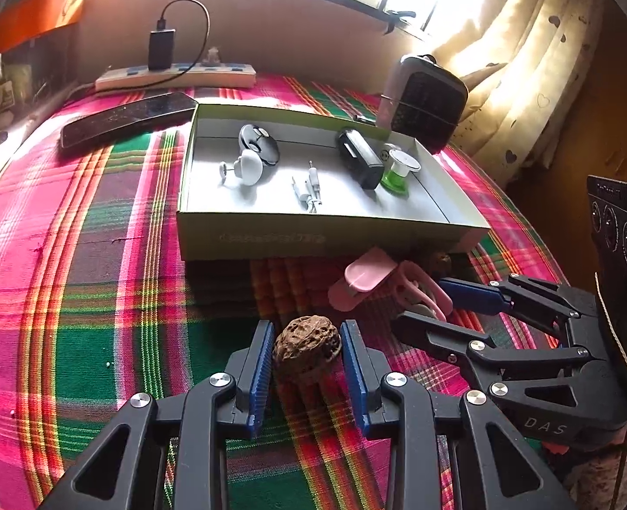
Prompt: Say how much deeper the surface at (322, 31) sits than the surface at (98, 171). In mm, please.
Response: Approximately 269 mm.

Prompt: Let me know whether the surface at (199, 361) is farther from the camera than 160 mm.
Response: no

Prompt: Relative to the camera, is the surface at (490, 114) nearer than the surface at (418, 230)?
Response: no

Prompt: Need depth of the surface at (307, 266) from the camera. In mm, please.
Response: Approximately 160 mm.

